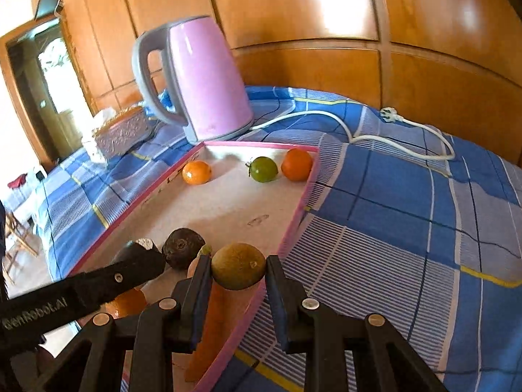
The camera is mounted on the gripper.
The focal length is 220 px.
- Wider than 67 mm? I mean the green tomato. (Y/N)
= N
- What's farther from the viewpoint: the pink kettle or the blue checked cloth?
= pink kettle
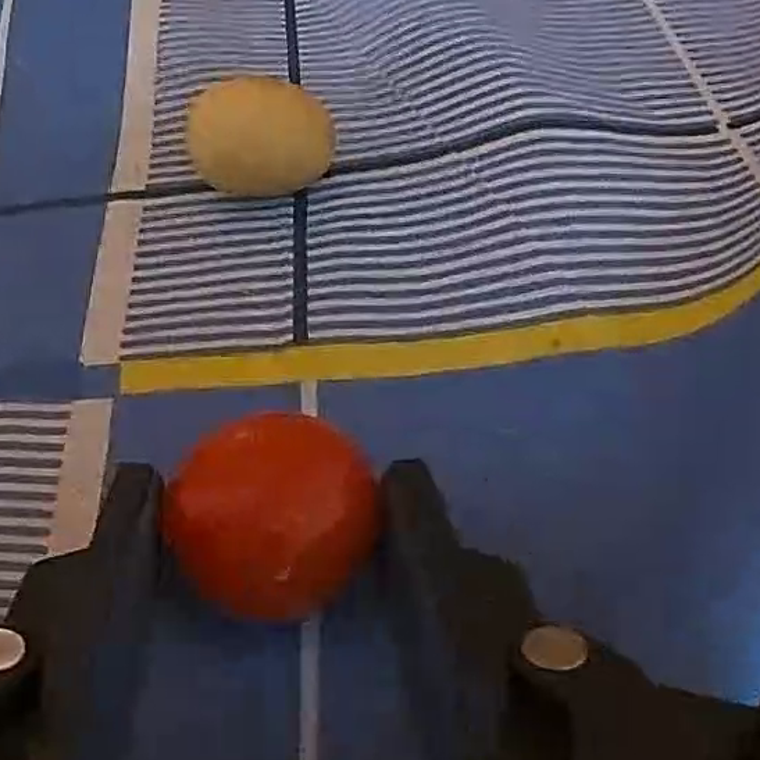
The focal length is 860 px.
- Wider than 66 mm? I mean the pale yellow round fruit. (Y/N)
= N
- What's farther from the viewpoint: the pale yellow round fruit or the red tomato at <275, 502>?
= pale yellow round fruit
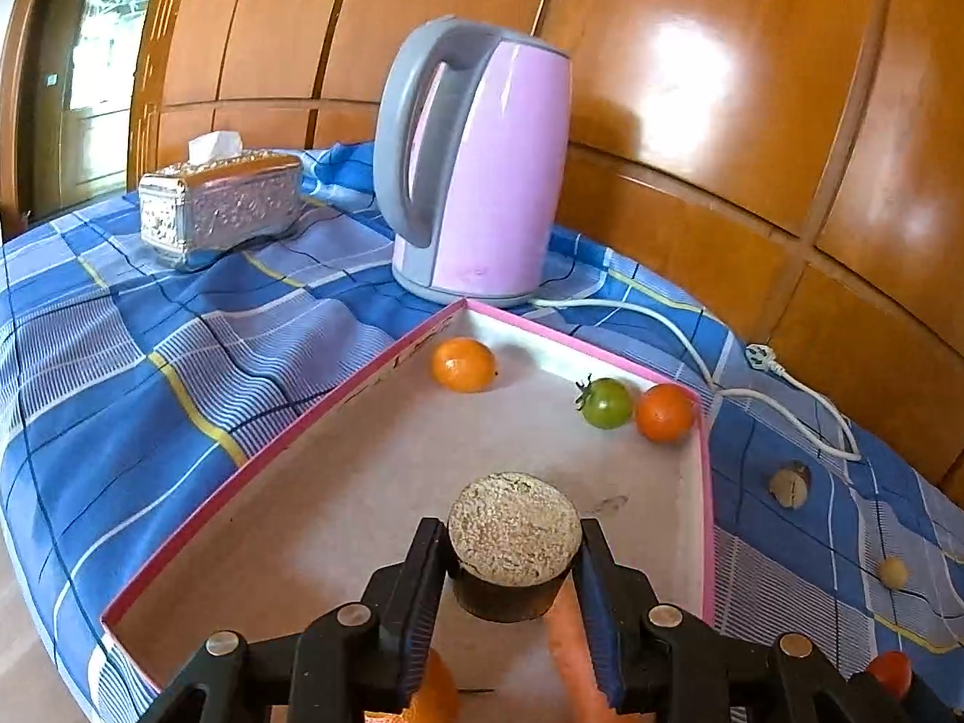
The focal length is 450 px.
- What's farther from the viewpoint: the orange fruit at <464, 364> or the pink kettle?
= pink kettle
